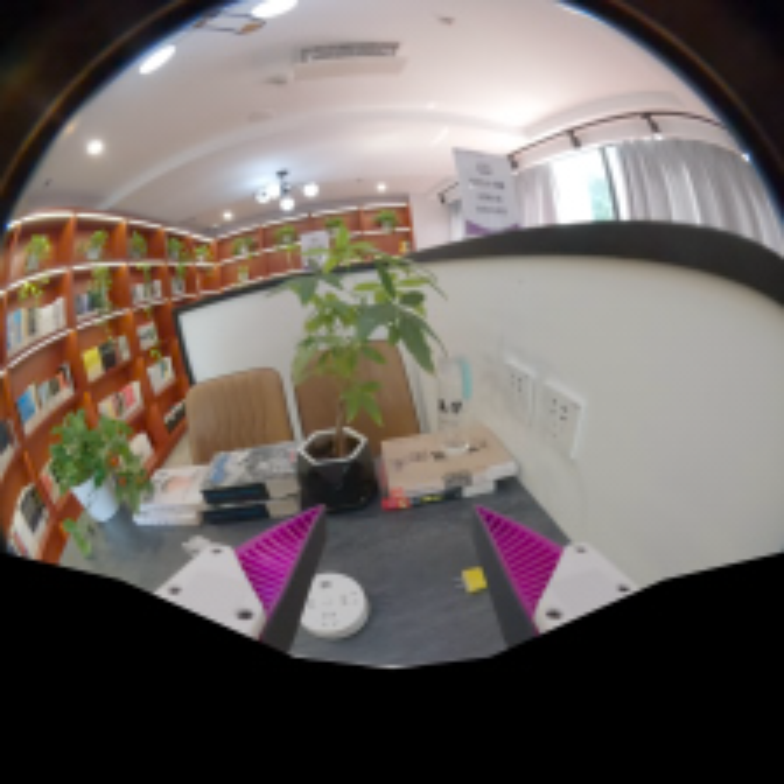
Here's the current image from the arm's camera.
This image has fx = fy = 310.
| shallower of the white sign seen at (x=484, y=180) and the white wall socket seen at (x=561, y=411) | the white wall socket |
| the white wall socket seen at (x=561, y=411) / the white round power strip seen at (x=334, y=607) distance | 40.0 centimeters |
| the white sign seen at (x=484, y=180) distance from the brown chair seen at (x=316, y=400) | 84.7 centimeters |
